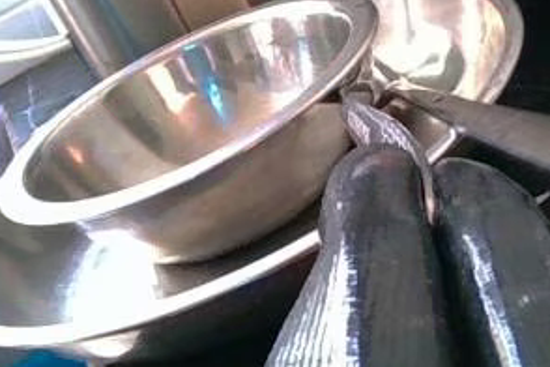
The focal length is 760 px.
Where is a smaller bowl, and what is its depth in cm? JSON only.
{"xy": [144, 132], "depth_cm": 24.8}
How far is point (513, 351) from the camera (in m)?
0.06
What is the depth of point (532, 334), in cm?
6.1
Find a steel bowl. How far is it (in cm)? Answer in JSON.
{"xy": [66, 289], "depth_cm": 23.0}
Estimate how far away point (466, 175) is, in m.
0.08
